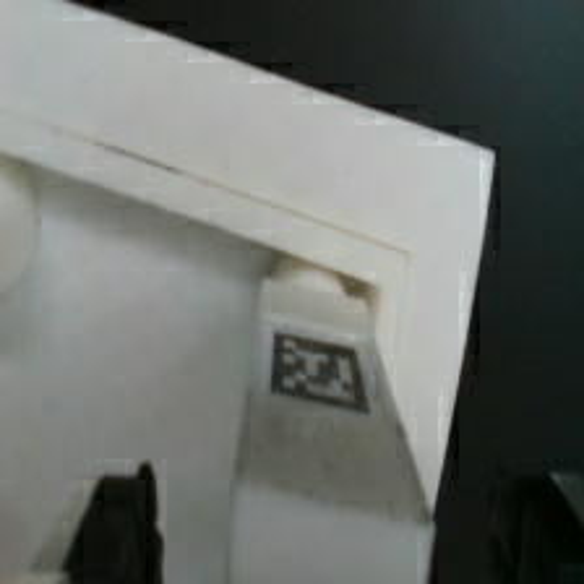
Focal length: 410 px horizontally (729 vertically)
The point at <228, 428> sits 16.0 centimeters from the camera.
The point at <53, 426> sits 16.1 centimeters from the camera.
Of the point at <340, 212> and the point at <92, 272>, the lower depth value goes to the point at <340, 212>.
